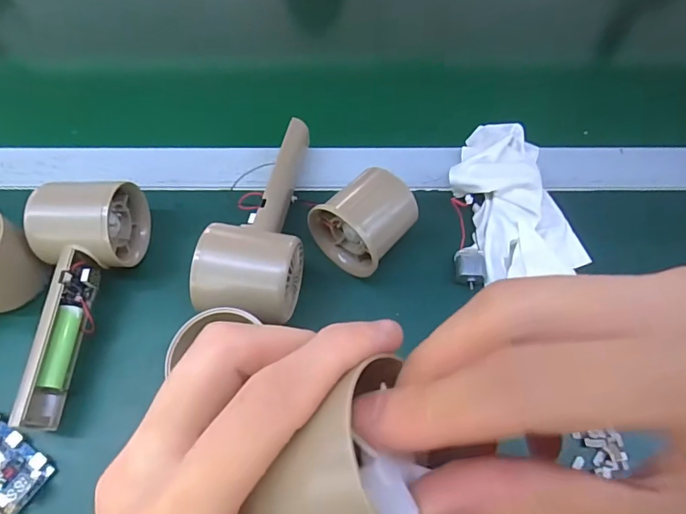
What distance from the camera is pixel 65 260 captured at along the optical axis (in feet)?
0.939

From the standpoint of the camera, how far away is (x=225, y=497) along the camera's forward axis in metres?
0.108

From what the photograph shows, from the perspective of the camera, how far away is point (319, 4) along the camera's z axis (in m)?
1.331

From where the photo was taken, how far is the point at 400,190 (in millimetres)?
301

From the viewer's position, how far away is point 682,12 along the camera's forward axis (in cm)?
77.9

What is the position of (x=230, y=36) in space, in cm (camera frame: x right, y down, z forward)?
(-33.8, -66.6, 139.0)

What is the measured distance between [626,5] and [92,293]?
101.3 centimetres

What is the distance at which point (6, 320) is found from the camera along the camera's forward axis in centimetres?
31.5

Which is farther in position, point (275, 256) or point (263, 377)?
point (275, 256)

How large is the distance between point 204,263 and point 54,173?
199 mm

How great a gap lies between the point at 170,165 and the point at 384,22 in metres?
1.116

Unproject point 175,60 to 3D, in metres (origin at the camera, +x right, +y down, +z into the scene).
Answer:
(-0.498, -0.587, 1.372)

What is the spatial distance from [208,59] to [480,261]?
1341mm

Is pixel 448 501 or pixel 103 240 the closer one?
pixel 448 501

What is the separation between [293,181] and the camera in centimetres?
34.1

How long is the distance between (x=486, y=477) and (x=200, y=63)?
59.58 inches

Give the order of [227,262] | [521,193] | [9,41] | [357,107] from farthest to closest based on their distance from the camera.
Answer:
[9,41] → [357,107] → [521,193] → [227,262]

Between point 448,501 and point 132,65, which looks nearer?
point 448,501

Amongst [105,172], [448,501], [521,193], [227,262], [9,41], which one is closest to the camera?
[448,501]

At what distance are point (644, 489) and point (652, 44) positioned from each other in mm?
992

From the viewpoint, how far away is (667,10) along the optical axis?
814 millimetres

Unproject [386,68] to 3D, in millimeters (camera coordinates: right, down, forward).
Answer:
(87, -375, 914)

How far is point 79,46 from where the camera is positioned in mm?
1269
